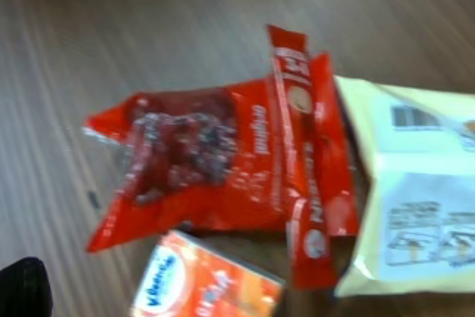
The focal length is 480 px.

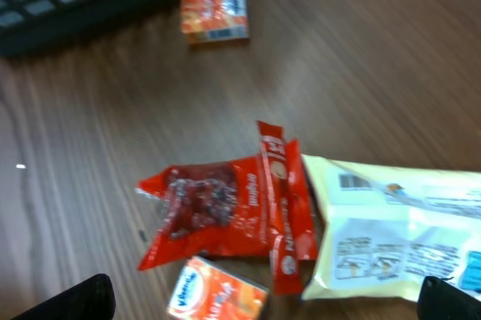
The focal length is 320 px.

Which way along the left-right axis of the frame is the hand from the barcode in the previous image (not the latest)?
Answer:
left
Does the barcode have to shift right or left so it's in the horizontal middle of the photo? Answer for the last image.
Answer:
left
